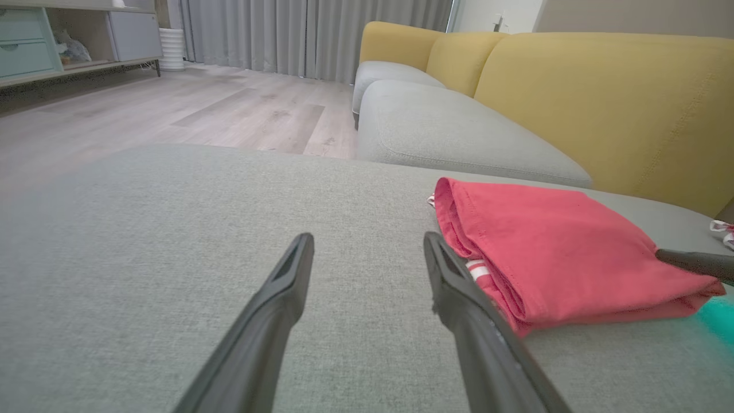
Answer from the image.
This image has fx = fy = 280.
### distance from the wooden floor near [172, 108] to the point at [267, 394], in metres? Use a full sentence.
A string stretched from the wooden floor near [172, 108] to the point at [267, 394] would measure 2.116 m.

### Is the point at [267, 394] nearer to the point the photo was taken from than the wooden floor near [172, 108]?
Yes.

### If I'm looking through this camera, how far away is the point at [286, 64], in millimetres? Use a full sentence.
The distance from the camera to the point at [286, 64] is 3260 mm.

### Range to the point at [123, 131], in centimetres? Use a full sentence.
The range from the camera to the point at [123, 131] is 129.8 cm.

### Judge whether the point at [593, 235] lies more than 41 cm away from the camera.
No.

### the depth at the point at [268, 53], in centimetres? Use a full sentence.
The depth of the point at [268, 53] is 319.2 cm.

